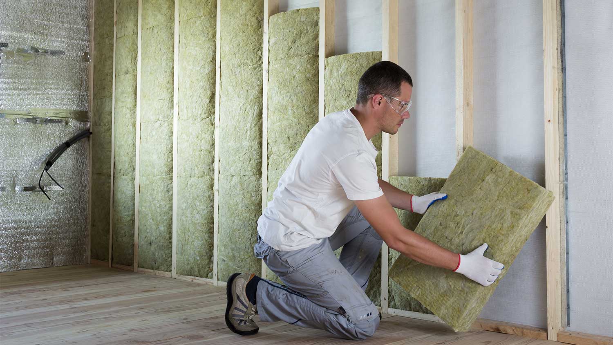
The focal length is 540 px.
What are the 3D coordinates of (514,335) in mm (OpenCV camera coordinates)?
(979, 765, 2537)

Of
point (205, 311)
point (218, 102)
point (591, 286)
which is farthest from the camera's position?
point (218, 102)

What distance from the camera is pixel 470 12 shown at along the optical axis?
8.93 feet

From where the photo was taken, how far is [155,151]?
13.8 ft

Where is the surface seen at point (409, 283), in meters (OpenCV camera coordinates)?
(0.48, 0.52, 2.51)

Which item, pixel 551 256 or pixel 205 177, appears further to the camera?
pixel 205 177

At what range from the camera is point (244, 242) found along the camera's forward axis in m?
3.60

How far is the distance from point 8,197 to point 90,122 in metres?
0.93

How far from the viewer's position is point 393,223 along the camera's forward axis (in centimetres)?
222

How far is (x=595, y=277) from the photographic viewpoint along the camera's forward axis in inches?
93.8

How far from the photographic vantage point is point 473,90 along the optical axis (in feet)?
9.07

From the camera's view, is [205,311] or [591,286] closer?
[591,286]

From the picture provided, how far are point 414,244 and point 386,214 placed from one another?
166 millimetres

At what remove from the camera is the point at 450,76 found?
2846 millimetres

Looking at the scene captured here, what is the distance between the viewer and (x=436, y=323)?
272 cm

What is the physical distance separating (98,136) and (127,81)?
60cm

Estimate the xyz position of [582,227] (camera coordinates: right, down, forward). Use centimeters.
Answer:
(123, 24, 242)

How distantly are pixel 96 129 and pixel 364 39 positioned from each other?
8.91 ft

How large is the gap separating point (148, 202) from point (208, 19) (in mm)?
1486

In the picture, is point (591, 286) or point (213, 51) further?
point (213, 51)

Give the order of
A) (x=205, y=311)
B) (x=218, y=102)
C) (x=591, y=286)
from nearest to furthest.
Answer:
(x=591, y=286), (x=205, y=311), (x=218, y=102)

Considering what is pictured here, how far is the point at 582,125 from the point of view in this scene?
242cm

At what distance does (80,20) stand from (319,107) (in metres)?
2.75
